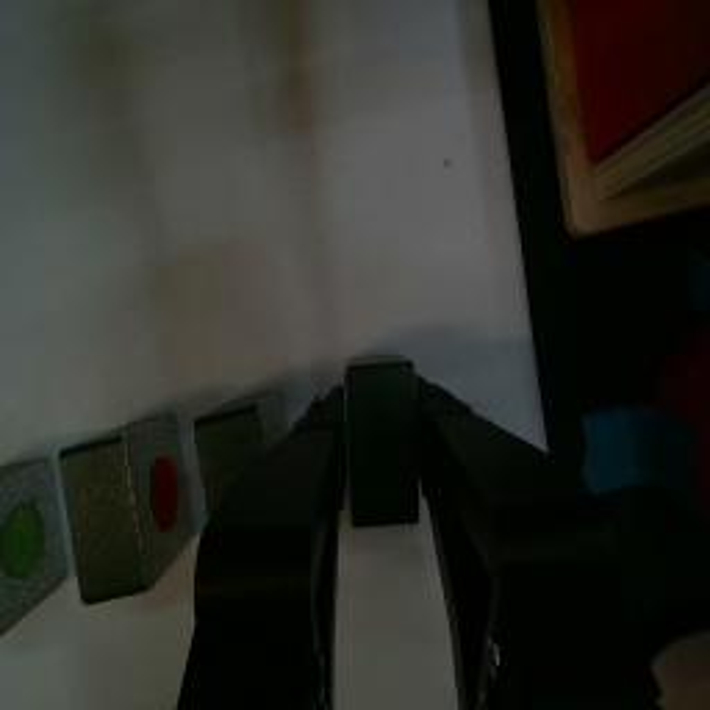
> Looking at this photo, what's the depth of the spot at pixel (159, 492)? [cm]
14.7 centimeters
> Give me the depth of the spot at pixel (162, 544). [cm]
14.5 centimeters
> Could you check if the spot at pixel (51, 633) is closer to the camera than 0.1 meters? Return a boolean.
false
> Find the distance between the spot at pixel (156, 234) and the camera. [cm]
16.4 centimeters
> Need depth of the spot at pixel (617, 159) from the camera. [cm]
14.1 centimeters
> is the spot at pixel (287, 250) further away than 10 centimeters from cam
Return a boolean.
true
